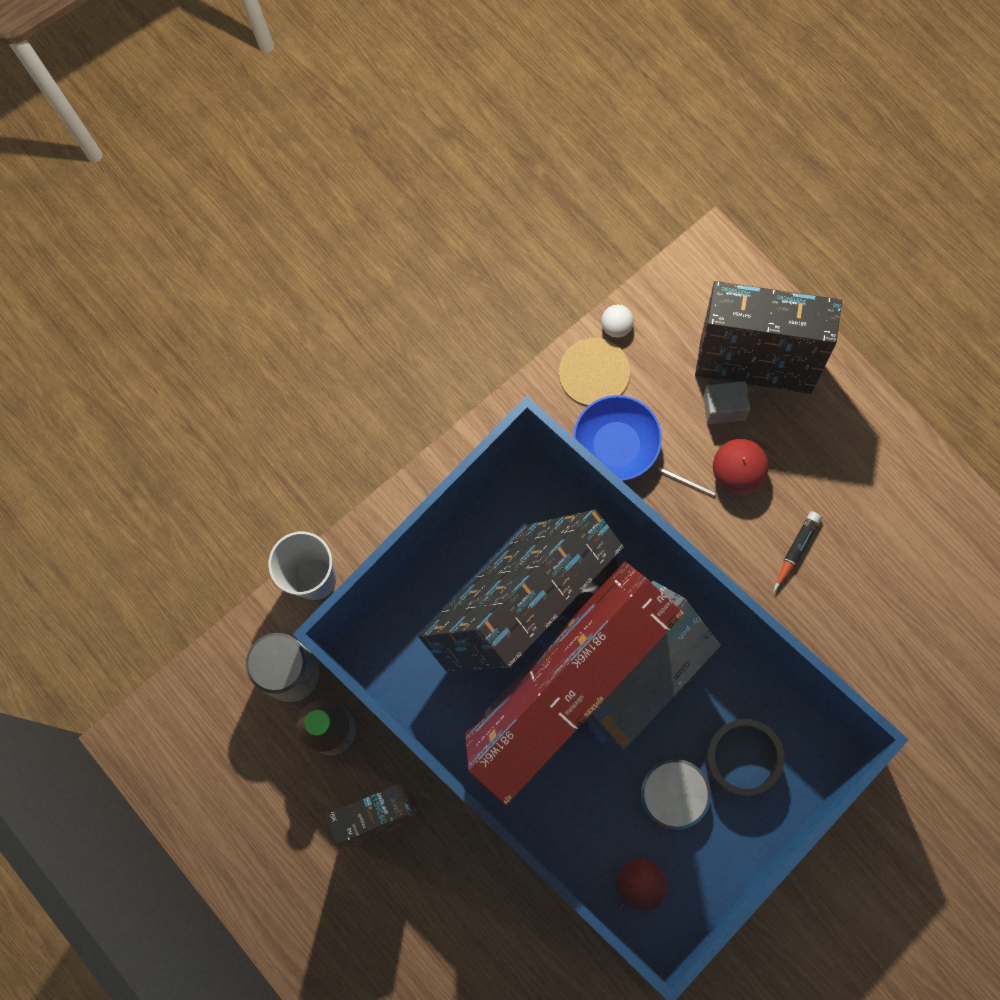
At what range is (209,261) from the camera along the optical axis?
2853 mm

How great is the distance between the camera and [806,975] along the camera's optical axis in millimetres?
1895

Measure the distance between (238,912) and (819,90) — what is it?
1.809 meters

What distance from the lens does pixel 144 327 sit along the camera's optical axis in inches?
111.41

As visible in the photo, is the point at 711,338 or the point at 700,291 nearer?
the point at 711,338

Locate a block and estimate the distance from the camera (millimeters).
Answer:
(726, 402), 2007 millimeters

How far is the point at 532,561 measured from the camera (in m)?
1.849

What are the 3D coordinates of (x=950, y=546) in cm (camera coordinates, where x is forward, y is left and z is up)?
(200.4, -57.5, -5.9)

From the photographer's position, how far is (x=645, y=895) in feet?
6.118

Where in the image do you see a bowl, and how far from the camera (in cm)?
[620, 434], 205.4 cm

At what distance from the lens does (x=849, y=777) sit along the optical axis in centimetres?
189.7

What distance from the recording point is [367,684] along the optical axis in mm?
1997

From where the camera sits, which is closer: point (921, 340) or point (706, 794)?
point (706, 794)

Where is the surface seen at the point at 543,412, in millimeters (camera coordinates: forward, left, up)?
(1894, -52, 106)

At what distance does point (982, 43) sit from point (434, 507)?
1614mm

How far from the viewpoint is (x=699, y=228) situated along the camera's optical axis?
2.118 metres

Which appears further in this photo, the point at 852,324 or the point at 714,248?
the point at 852,324

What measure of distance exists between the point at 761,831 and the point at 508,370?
1.103 m

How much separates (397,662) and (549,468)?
0.320 metres
